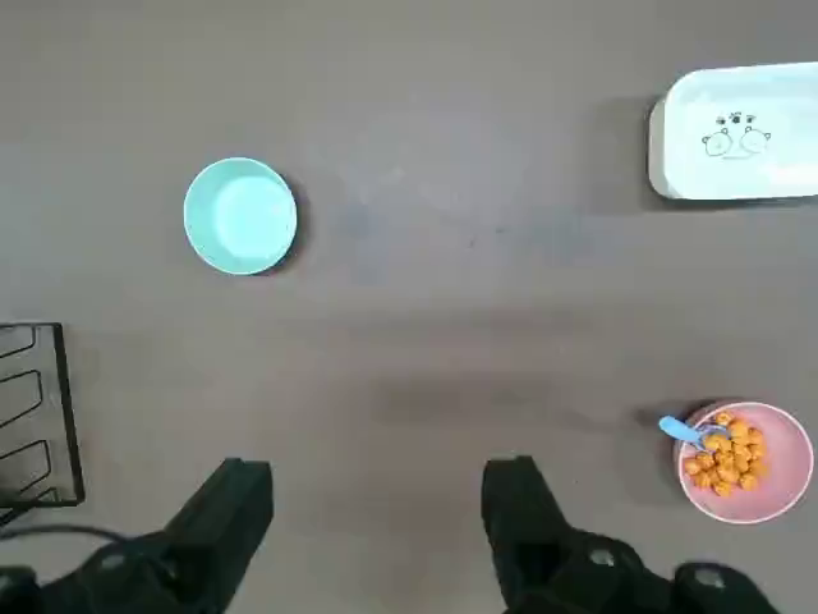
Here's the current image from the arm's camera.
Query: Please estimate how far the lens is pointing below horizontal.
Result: 82°
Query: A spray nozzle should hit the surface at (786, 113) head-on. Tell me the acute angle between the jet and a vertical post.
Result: 2°
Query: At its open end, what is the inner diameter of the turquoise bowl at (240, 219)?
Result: 11.2 centimetres
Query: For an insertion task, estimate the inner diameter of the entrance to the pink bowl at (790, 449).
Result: 12.8 centimetres
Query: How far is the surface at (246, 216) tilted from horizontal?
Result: 1°
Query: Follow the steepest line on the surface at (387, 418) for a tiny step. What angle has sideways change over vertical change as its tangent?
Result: 90°
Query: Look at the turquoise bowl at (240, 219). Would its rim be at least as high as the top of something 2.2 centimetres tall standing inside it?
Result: yes
